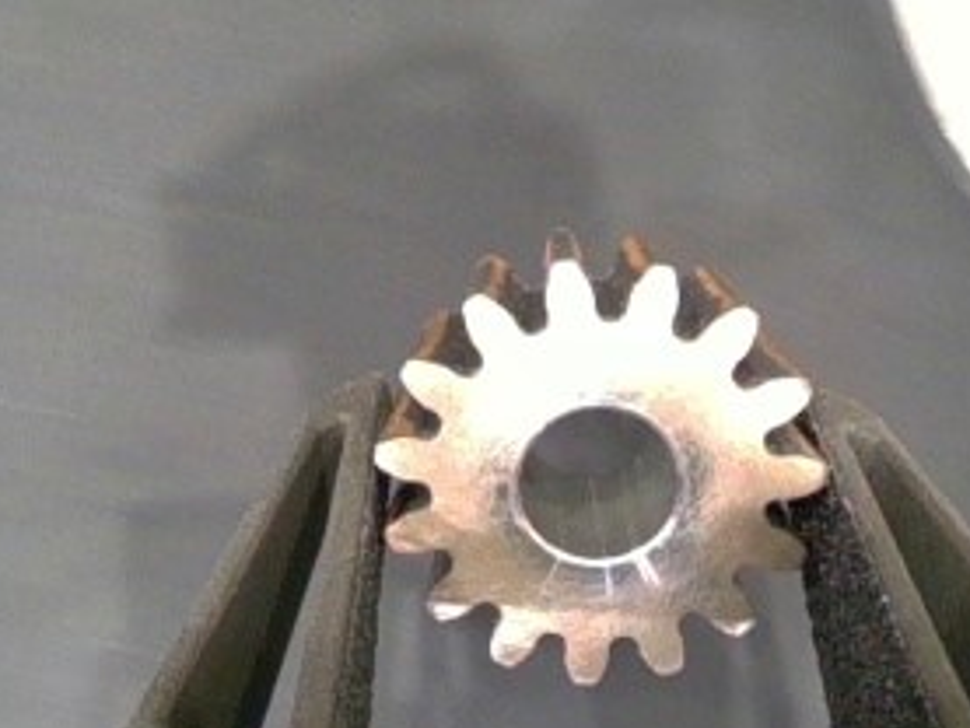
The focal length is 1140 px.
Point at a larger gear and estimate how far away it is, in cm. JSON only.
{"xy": [618, 365], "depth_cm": 10.1}
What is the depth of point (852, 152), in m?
0.175
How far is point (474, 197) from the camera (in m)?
0.170
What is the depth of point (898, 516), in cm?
10.0
